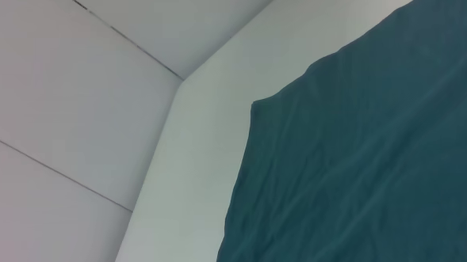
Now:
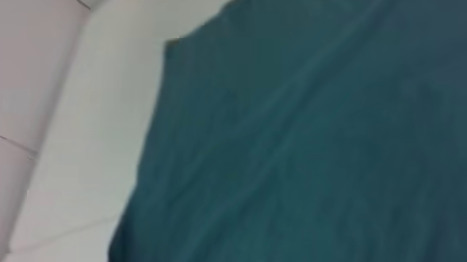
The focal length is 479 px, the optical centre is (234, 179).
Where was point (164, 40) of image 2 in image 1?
[252, 102]
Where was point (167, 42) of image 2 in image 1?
[255, 102]
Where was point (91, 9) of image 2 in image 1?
[184, 79]
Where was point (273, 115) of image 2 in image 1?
[364, 164]
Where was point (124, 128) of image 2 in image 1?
[213, 184]
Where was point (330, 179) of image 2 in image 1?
[431, 227]
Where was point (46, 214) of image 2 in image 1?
out of view
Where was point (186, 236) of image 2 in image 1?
out of view
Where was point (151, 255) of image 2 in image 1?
out of view
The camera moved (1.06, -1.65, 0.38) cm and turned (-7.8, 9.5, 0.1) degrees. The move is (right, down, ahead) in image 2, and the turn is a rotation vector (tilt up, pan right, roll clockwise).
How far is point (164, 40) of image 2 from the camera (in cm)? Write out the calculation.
Same point in image 1: (252, 102)
Lens distortion: small
Without the rotation = (252, 102) rotated by (7.8, -9.5, -0.1) degrees = (171, 32)
Disparity in y = 32 - 40 = -8 px, too small to triangulate
Estimated depth ≈ 78.2 cm
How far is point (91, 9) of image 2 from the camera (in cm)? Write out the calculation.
Same point in image 1: (184, 79)
Lens distortion: small
Without the rotation = (184, 79) rotated by (7.8, -9.5, -0.1) degrees = (97, 4)
Disparity in x = 97 - 91 = 6 px, too small to triangulate
Estimated depth ≈ 113.7 cm
